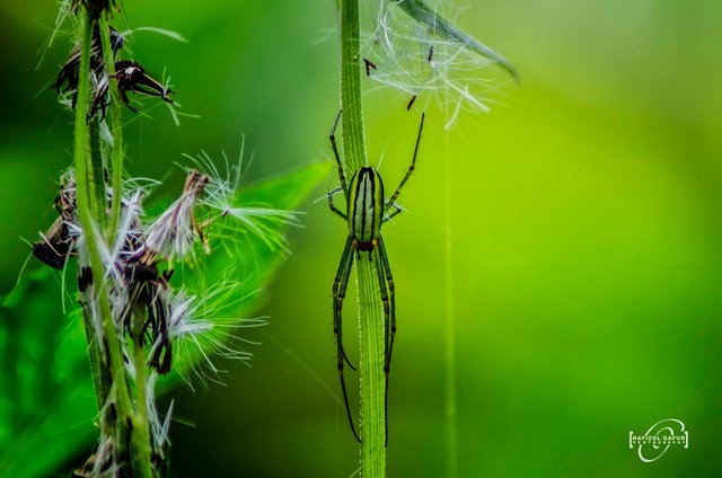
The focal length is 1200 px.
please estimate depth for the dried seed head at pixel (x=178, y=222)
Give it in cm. 14.9 centimetres
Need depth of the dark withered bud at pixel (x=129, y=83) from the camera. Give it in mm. 144 millimetres
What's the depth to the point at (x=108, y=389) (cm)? 14.4 centimetres
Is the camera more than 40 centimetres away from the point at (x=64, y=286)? no
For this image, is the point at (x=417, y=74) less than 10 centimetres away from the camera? no
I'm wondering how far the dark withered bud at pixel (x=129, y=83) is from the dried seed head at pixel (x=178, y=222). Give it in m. 0.018 metres
